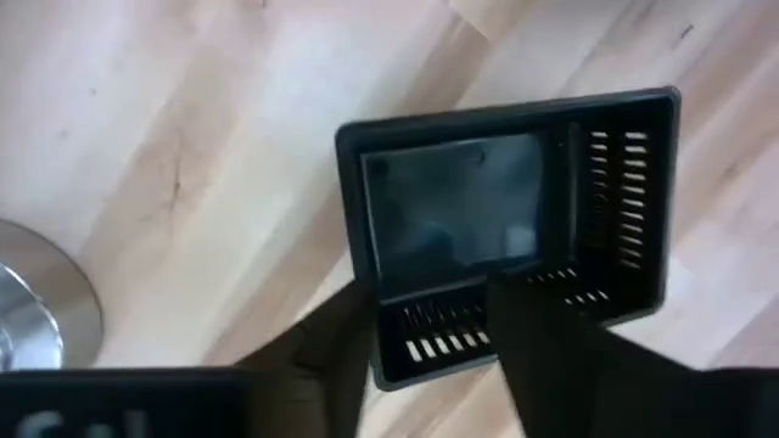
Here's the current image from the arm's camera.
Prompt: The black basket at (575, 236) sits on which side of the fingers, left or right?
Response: Right

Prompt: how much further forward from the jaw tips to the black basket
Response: ~13.5 cm

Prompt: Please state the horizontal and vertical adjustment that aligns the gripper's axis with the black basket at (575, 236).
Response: Right 10.5 cm; down 3.8 cm

